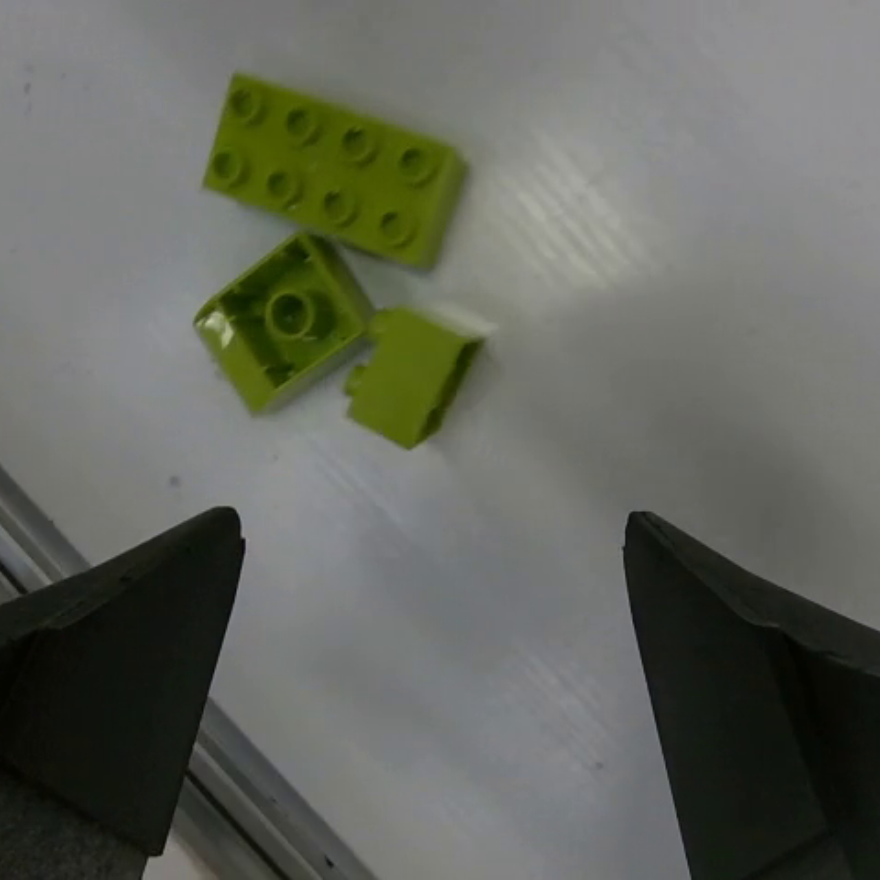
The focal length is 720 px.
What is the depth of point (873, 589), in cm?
19.2
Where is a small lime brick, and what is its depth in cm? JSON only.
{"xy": [402, 393], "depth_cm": 17.7}
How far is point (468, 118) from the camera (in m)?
0.194
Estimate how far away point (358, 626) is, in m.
0.223
